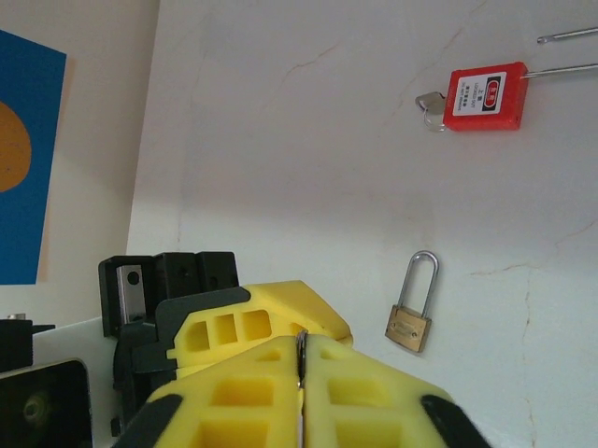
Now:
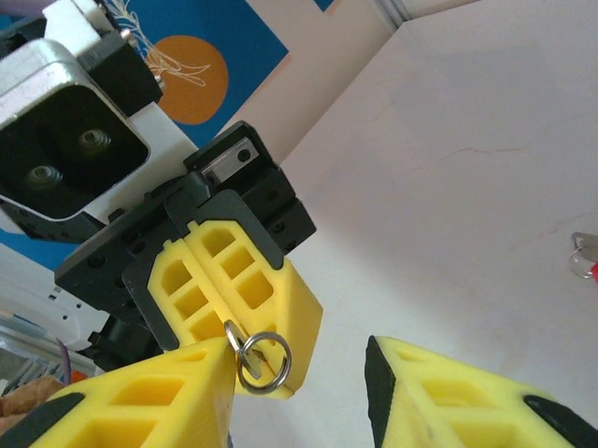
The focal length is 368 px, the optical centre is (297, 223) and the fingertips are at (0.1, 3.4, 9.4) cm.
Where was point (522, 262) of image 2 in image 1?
[392, 144]
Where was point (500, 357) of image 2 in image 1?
[418, 234]
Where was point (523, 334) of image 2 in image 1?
[426, 204]
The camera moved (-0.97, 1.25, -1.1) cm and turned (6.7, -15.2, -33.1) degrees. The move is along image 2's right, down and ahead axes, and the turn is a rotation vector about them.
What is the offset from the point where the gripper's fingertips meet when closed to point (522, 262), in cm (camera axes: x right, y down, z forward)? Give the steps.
Match in image 1: (392, 144)
Lens distortion: small
Without the rotation = (392, 144) rotated by (-6.7, 15.2, 33.1) degrees = (520, 280)
Parallax in y = 280 - 262 = 18 px
Pixels from centre = 280 - 223 = 57 px
Depth = (focal length * move down - pixels from centre * move ahead) / parallax = (368 * 1.25 - 57 * (-1.1)) / 18 = (460 - (-62.7)) / 18 = 522.7 / 18 = 29.0 cm
Right of the camera ~ 17.9 cm
Down from the camera ~ 3.1 cm
From the fingertips = (right, down, depth) - fingertips = (17.9, 3.1, 29.0) - (0.1, 3.4, 9.4) = (17.8, -0.3, 19.6) cm
Would the fingertips close on that exact spot? no
